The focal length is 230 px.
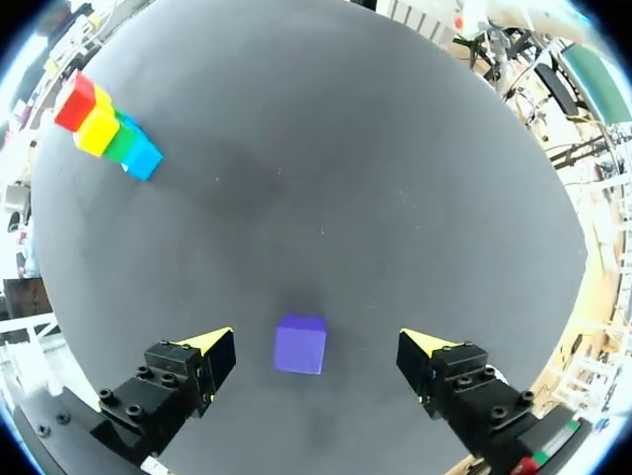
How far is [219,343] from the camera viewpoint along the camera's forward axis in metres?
0.087

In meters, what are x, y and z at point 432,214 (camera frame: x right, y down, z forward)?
(0.090, -0.019, 0.160)

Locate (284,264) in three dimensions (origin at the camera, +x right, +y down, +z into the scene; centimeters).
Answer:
(-2.2, 1.9, 16.1)

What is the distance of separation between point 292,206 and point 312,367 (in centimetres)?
11.2

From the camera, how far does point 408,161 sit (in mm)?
165

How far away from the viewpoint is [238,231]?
0.164 metres

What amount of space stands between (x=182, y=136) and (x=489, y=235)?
0.967ft

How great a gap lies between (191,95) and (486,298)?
349 millimetres

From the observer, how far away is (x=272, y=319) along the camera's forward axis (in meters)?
0.157

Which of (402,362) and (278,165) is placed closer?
(402,362)

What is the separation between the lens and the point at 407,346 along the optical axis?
9.2cm

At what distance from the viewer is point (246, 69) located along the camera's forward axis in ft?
0.589

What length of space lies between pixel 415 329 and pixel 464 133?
0.602 feet

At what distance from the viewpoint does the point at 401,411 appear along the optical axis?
14.6cm

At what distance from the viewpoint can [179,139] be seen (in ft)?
0.571

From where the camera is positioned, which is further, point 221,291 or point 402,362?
point 221,291

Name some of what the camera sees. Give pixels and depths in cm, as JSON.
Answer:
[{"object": "purple cube", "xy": [300, 345], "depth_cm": 12.6}]
